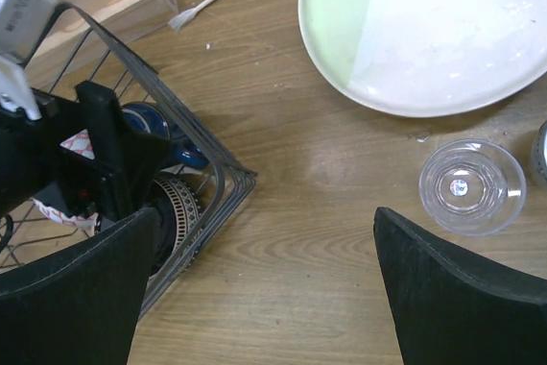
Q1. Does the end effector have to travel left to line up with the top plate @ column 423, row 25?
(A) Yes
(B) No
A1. B

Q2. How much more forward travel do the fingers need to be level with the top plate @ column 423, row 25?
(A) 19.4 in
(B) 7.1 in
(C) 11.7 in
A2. B

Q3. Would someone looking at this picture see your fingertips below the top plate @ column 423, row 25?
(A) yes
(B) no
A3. A

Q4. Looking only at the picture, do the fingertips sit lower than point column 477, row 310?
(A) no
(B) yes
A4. A

